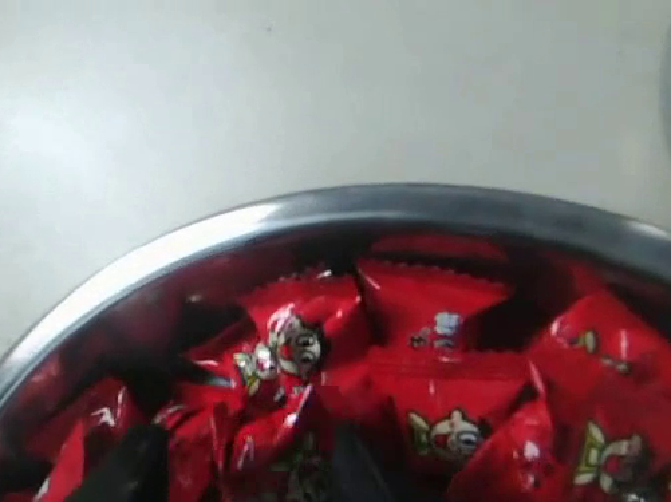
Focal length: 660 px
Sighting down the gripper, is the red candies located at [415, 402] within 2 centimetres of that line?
no
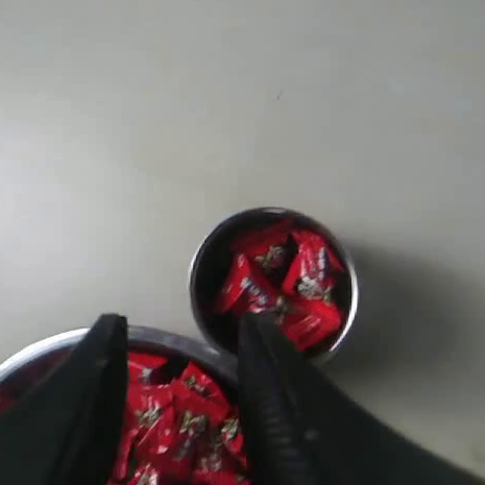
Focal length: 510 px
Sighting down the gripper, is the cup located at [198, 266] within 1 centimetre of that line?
no
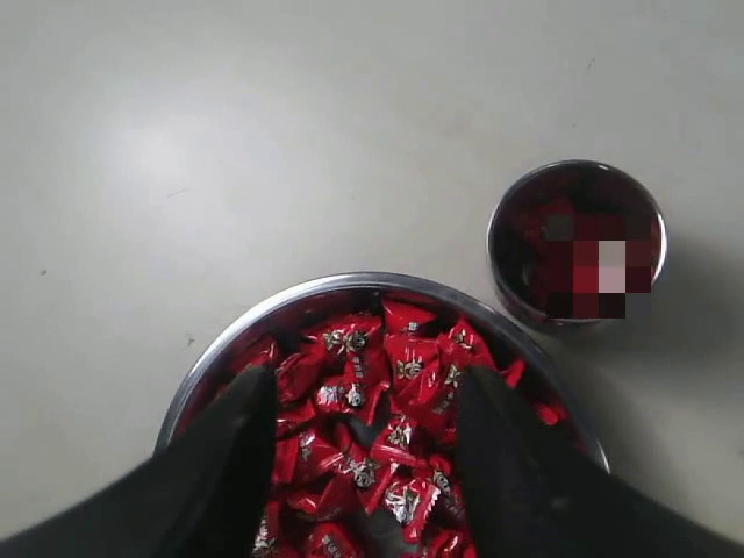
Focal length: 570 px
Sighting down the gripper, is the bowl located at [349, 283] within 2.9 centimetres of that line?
no
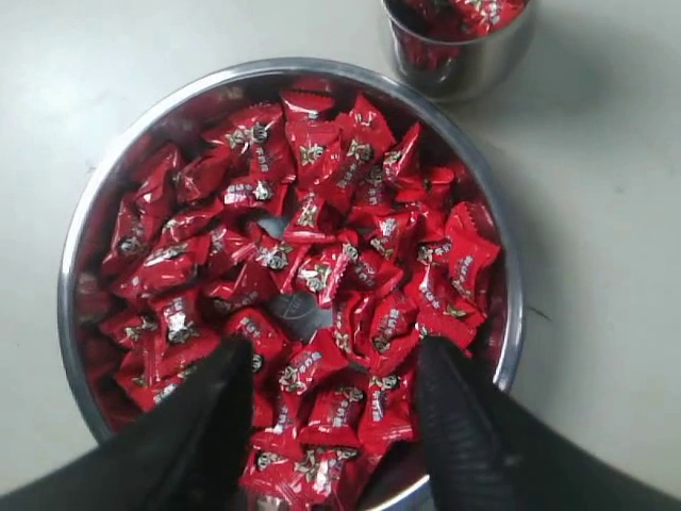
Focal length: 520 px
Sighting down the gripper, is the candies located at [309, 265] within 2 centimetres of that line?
no
